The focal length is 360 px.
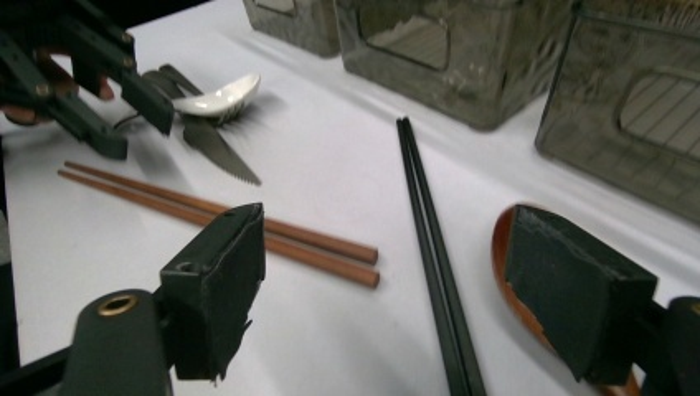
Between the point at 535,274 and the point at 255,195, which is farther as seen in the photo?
the point at 255,195

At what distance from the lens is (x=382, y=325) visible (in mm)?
148

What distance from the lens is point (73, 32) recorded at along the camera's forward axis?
219 mm

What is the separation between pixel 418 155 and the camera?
0.21 meters

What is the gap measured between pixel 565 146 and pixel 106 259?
0.836ft

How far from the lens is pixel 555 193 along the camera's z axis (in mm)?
182

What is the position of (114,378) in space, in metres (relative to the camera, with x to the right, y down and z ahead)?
(-0.030, 0.023, 0.046)

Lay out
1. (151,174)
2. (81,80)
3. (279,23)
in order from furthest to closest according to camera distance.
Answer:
(279,23) → (81,80) → (151,174)

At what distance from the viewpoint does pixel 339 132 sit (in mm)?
246

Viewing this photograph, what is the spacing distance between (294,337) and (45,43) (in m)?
0.24

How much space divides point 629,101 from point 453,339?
12.5 centimetres

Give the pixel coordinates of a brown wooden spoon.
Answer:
(502, 238)

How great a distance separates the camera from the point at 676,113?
0.459ft

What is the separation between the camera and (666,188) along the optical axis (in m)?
0.16

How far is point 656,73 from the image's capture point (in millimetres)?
138

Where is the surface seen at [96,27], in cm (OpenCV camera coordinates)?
(-16.5, -11.3, 23.3)

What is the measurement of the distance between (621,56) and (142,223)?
0.25m

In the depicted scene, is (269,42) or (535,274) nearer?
(535,274)
